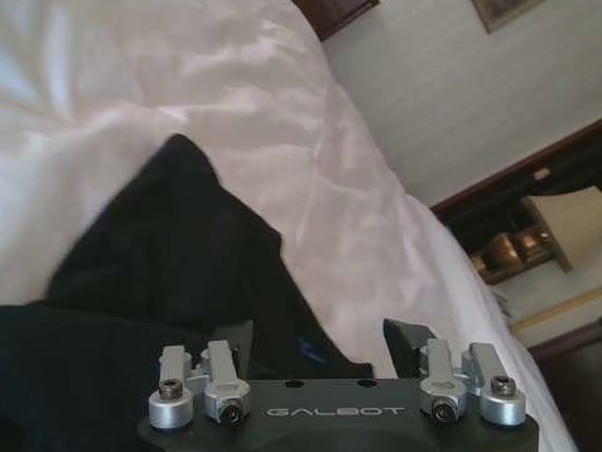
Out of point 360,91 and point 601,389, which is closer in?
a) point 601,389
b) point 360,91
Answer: a
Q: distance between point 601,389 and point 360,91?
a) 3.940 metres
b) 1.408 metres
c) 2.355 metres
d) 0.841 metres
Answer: c
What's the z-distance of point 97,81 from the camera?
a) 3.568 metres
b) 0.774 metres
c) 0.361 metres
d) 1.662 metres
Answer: c
